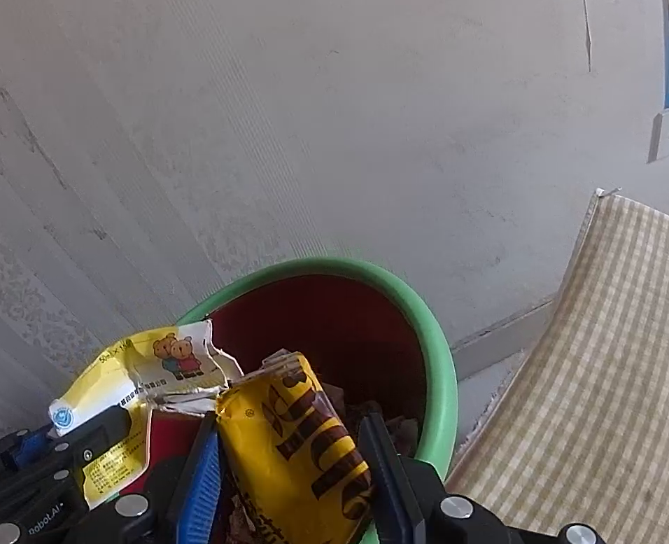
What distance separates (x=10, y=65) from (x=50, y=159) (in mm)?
99

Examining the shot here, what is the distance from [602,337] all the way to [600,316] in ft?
0.054

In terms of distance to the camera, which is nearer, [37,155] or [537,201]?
[37,155]

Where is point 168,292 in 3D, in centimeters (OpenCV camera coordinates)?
(-18.1, 2.0, 44.8)

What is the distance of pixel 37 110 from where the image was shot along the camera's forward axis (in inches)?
11.20

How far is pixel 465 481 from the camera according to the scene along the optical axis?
20.3 centimetres

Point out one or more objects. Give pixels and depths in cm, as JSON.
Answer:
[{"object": "yellow snack packet", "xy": [295, 465], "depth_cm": 9.5}, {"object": "yellow-checked cover", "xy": [638, 408], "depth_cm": 19.7}]

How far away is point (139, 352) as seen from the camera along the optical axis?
0.199 meters

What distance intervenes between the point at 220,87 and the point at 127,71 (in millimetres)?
81

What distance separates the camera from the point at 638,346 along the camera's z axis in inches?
8.80

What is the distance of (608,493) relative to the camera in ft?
0.563

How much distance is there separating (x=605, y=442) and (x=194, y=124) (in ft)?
1.260

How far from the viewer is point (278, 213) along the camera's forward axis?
43.2 cm

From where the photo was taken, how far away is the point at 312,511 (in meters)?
0.090

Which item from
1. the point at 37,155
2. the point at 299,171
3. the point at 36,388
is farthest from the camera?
the point at 36,388

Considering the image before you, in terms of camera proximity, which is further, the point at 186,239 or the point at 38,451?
the point at 186,239

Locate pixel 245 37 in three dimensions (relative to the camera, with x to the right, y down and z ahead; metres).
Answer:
(-0.067, -0.196, 0.314)

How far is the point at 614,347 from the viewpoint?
22.9 centimetres
